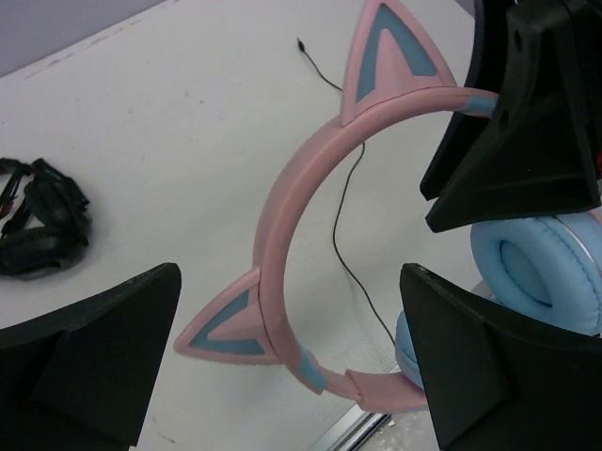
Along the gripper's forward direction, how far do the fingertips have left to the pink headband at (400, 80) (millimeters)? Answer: That'd be 52 mm.
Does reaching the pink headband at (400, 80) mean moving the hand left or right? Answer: Right, that's it.
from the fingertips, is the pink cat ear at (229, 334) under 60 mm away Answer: yes
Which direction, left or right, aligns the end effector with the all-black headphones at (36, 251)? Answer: Easy: left.
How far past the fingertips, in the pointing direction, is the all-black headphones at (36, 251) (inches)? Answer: I'd say 6.5 in.
